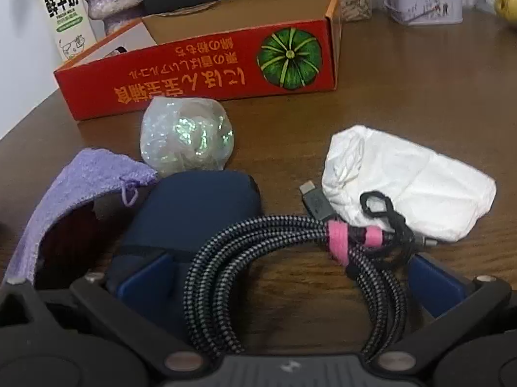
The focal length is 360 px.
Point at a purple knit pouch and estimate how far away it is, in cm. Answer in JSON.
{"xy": [81, 188], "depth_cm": 18.7}
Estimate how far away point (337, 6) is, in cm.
35.2
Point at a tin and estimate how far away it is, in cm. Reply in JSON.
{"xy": [425, 1], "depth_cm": 45.4}
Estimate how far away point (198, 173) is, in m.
0.207
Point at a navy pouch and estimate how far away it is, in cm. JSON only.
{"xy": [193, 208], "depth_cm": 18.0}
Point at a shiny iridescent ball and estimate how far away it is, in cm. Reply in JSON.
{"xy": [187, 139], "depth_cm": 21.6}
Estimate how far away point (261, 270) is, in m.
0.178
